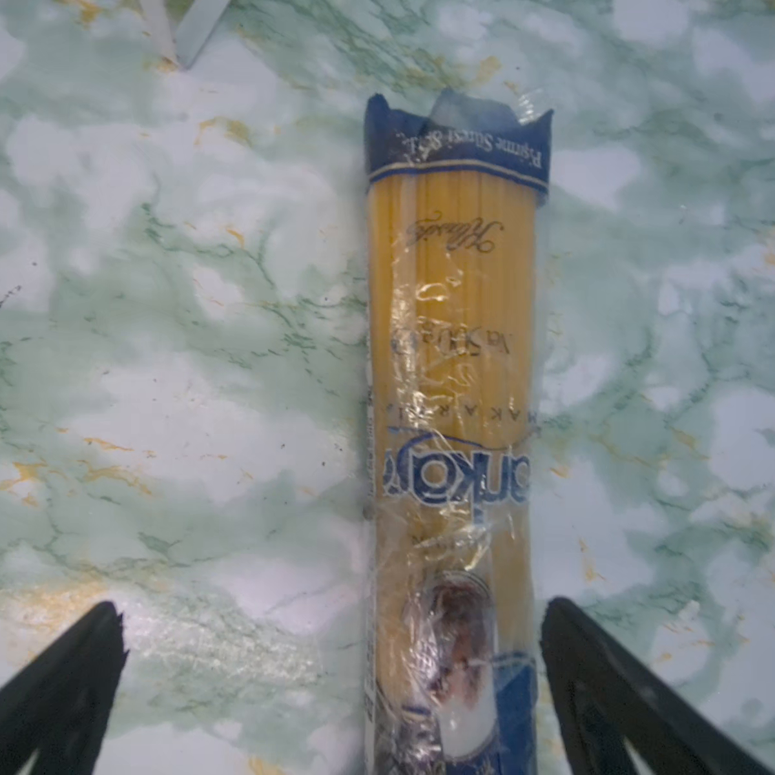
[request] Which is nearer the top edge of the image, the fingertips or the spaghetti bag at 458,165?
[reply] The spaghetti bag at 458,165.
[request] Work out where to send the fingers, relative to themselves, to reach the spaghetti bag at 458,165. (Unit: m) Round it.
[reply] Right by 0.05m, up by 0.08m, forward by 0.11m.
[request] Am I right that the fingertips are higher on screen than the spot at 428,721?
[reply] Yes.
